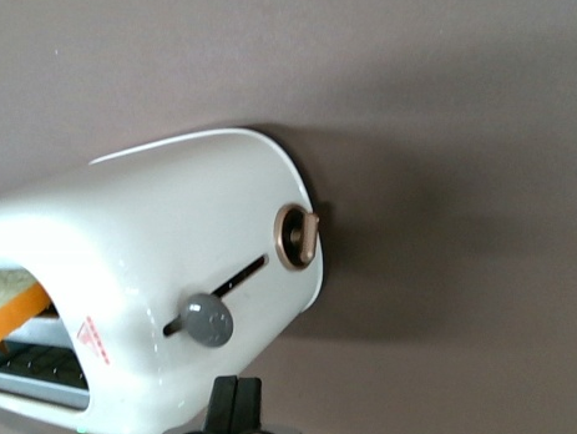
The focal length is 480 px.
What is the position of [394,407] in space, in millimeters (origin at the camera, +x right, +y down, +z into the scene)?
(75, 135, 338)

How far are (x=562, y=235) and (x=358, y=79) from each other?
0.135 m

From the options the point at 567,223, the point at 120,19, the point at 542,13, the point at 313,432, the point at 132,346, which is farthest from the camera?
the point at 313,432

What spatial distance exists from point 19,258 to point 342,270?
0.630ft

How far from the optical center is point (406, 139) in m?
0.270

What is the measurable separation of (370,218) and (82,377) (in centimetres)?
18.6

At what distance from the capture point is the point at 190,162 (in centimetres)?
25.3

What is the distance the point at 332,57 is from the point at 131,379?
0.650 feet

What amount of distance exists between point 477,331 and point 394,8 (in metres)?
0.188

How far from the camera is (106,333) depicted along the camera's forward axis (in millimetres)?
194

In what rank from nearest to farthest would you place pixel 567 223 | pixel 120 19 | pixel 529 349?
1. pixel 567 223
2. pixel 529 349
3. pixel 120 19

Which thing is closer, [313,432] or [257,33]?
[257,33]

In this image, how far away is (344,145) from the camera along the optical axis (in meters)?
0.289

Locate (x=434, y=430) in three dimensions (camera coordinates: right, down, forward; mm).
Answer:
(100, 147, 327)

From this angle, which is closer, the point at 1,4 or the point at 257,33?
the point at 257,33

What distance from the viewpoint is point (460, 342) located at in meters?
0.295

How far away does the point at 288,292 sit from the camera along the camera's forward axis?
0.274 meters

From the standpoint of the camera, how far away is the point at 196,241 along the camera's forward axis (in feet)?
0.713

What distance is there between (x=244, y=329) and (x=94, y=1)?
0.268m

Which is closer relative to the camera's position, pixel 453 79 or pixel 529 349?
pixel 453 79

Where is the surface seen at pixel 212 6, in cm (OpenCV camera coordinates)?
(-4.8, -13.1, 30.1)

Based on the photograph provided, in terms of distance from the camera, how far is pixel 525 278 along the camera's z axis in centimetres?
26.4

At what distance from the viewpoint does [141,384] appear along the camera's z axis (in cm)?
19.9
